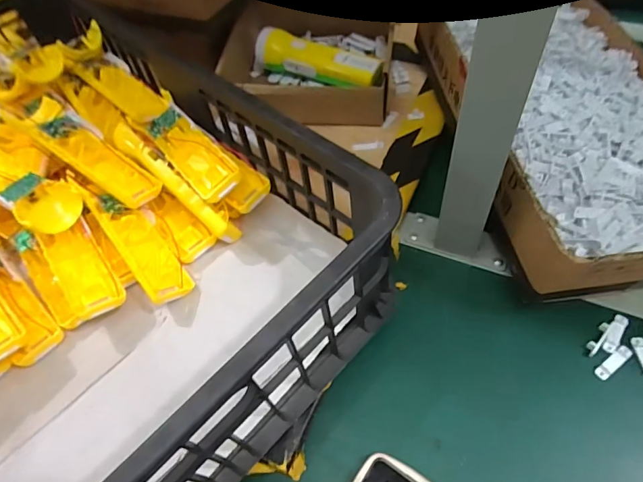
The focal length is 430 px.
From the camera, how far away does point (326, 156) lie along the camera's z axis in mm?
318

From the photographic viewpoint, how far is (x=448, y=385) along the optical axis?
1.146 ft

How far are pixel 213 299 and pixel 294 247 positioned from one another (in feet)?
0.29

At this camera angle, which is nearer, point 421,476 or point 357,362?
point 421,476

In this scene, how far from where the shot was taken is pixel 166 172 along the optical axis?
0.42 metres

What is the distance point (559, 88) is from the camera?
453 millimetres

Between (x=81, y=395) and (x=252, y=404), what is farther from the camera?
(x=81, y=395)

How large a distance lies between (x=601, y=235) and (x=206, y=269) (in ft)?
1.15

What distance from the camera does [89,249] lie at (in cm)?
40.1

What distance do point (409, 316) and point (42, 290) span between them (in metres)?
0.34

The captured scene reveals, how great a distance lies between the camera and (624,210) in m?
0.36

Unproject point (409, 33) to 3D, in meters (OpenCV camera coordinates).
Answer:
(0.125, -0.294, 0.603)

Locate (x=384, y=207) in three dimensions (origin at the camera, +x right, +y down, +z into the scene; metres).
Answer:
(0.041, -0.021, 0.273)

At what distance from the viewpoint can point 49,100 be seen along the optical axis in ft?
1.48

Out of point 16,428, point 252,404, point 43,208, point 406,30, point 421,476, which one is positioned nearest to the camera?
point 252,404

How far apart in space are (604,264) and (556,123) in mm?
185

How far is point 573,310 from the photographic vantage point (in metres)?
0.38

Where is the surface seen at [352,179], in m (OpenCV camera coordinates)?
(0.022, -0.045, 0.310)

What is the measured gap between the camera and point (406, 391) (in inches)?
13.89

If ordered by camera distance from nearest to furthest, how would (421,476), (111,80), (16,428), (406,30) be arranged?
(421,476) → (16,428) → (111,80) → (406,30)

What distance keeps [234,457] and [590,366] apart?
29.2cm

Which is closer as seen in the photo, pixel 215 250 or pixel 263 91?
pixel 215 250

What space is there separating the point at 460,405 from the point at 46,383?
348 mm
